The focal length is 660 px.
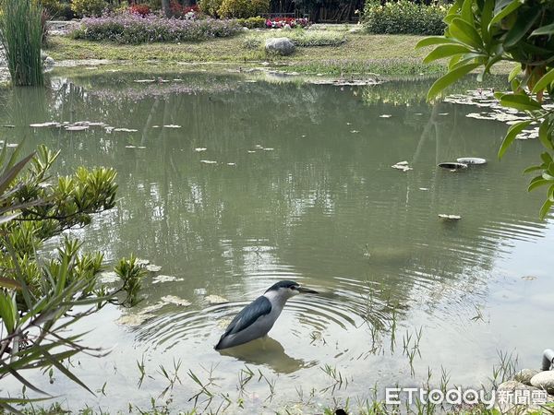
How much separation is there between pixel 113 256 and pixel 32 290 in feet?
11.3

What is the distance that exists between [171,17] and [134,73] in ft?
33.9

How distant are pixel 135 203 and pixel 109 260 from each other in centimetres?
173

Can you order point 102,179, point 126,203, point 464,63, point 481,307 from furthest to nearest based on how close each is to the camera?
point 126,203 > point 481,307 > point 102,179 > point 464,63

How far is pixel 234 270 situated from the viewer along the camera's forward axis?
214 inches

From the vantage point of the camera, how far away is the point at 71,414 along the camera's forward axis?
344 cm

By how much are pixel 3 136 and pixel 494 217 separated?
7.98 metres

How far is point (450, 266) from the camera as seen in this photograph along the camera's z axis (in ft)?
18.1

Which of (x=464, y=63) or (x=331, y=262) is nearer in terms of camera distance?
(x=464, y=63)

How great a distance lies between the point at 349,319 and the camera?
15.1 feet

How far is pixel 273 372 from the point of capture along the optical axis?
4027 millimetres

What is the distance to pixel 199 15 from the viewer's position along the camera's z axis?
31.2 metres

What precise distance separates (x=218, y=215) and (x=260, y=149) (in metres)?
3.37

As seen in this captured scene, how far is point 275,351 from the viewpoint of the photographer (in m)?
4.30

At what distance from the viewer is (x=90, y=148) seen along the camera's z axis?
9.93m

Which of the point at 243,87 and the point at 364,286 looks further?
the point at 243,87

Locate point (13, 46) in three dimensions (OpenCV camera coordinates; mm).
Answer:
(-6280, -3838, 15695)

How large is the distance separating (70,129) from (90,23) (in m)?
18.7

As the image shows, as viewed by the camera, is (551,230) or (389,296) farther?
(551,230)

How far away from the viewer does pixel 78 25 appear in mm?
28516

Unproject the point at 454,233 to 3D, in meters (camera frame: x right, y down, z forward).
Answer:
(1.69, 0.25, 6.27)

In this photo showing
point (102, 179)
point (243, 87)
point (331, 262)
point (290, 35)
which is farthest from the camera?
point (290, 35)

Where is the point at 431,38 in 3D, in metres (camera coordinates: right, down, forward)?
(0.43, -0.47, 1.82)
